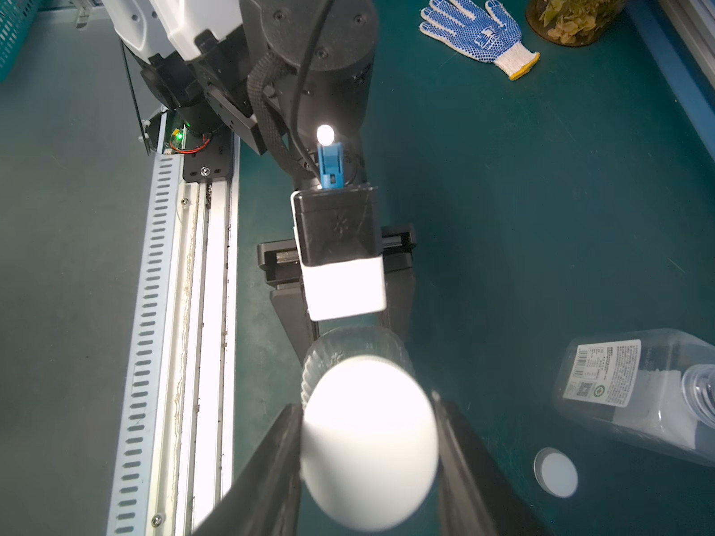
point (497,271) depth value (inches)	16.0
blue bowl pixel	not in the image
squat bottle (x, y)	(653,394)
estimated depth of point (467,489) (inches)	2.8
